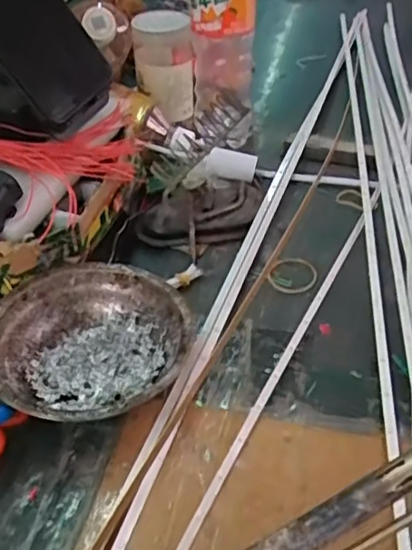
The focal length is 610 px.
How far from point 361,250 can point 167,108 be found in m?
0.252

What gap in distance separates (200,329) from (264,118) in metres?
0.342

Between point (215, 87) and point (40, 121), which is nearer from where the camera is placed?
point (40, 121)

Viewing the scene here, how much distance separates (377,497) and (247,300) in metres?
0.230

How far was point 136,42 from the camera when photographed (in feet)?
1.925

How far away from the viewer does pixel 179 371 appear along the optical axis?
36.1 centimetres

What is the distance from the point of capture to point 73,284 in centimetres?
43.0

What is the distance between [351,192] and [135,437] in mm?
298

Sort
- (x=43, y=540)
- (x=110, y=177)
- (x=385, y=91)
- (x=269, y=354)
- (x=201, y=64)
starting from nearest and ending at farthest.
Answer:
(x=43, y=540) → (x=269, y=354) → (x=110, y=177) → (x=201, y=64) → (x=385, y=91)

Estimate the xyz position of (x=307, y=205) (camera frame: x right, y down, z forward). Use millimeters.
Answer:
(90, -62, 541)

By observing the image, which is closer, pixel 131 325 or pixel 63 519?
pixel 63 519

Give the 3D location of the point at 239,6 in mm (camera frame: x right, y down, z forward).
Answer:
(29, -236, 525)

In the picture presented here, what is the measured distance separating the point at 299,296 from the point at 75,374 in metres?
0.171

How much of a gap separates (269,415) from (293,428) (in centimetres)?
1.7

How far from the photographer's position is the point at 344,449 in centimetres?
35.8

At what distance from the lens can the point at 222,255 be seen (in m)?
0.498

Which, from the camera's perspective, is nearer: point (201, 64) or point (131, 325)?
point (131, 325)

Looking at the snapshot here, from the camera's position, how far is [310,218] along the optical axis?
1.723ft

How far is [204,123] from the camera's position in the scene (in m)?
0.624

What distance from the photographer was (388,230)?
493mm

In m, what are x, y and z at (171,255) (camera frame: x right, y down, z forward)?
(-0.028, -0.016, 0.498)

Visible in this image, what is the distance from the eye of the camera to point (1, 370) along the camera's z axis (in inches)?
14.71

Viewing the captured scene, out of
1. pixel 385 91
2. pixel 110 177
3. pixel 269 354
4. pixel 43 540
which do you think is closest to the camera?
pixel 43 540
